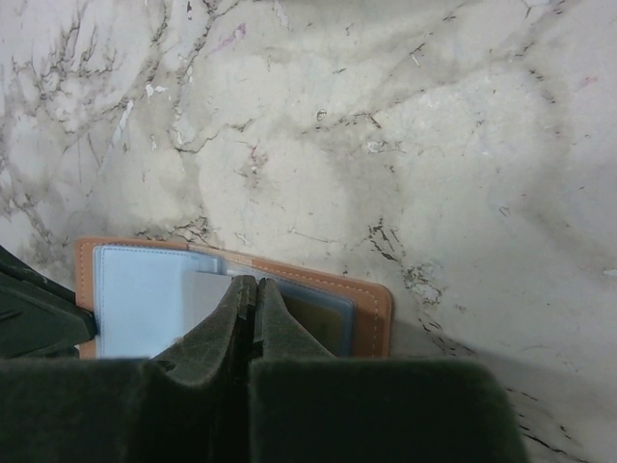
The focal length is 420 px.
Operator: Which is farther away in this picture, pixel x=145, y=303 or pixel x=395, y=260?
Robot: pixel x=145, y=303
Operator: Give the depth of pixel x=58, y=238 relative to the camera. (Unit: meters) Number only.
Robot: 0.301
Operator: How far from the camera would you say pixel x=294, y=236 is? (Unit: meters) Number only.
Robot: 0.150
Operator: How far back from the lens is pixel x=488, y=68? (Unit: meters) Number only.
Robot: 0.107
